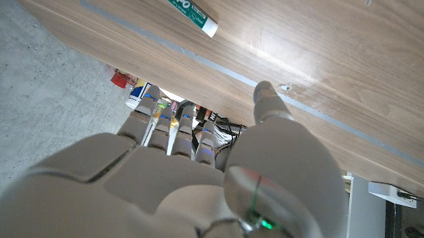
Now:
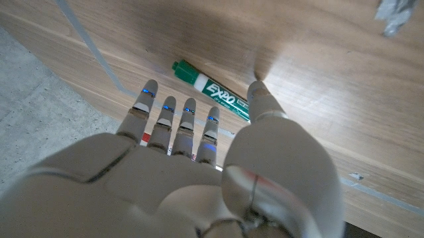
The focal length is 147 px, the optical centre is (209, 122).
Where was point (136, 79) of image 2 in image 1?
out of view
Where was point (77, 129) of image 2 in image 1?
[40, 60]
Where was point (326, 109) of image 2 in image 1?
[255, 13]
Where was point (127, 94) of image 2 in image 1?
[91, 10]
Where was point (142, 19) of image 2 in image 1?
out of view
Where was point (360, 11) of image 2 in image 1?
out of view
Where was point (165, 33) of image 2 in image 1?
out of view
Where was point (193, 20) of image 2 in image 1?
out of view
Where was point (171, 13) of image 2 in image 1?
out of view
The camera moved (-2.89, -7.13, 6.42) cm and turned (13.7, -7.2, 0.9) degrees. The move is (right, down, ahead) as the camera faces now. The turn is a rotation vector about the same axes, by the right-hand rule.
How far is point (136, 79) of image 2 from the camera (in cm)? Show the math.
Same point in image 1: out of view, so can't triangulate
Estimated depth ~ 23.0 cm
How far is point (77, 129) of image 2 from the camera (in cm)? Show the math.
Same point in image 1: (40, 60)
Lens distortion: small, but non-square pixels can throw off triangulation
Estimated depth ~ 48.3 cm
